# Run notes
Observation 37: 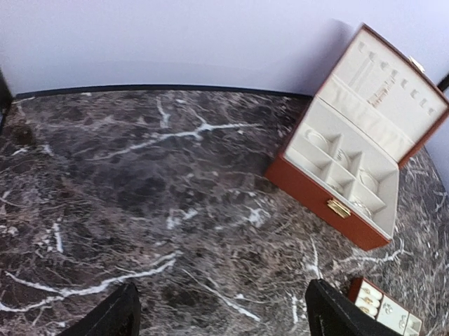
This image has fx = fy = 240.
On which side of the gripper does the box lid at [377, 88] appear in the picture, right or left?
right
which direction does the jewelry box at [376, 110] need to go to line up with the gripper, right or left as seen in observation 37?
left
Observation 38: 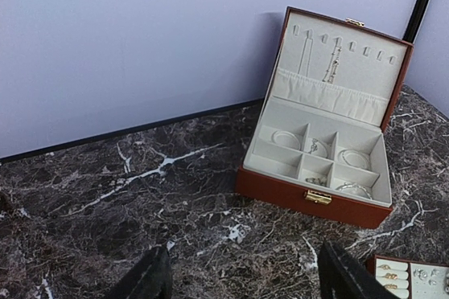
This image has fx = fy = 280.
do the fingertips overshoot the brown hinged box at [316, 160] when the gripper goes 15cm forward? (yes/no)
No
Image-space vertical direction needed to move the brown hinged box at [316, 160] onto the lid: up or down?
up
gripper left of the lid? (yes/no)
Yes
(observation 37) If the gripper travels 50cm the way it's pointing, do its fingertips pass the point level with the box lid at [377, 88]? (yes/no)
Yes
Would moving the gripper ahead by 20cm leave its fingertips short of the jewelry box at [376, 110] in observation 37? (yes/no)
Yes
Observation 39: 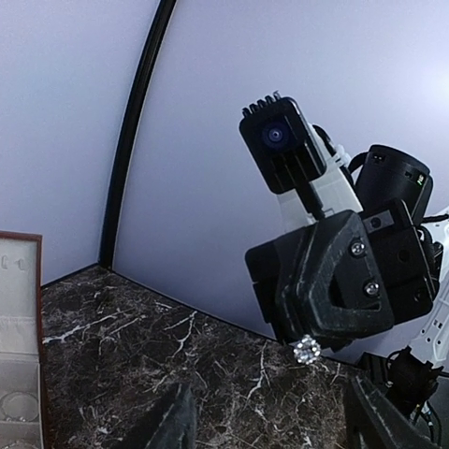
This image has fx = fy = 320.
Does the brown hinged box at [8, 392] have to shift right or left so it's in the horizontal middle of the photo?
right
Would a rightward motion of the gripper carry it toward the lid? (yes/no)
No
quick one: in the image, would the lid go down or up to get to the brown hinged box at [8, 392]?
down
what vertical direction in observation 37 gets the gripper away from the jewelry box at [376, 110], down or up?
down
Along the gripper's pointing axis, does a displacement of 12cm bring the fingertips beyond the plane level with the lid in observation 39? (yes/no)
No
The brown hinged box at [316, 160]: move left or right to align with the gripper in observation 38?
left
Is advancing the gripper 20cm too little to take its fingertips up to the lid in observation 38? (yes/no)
Yes
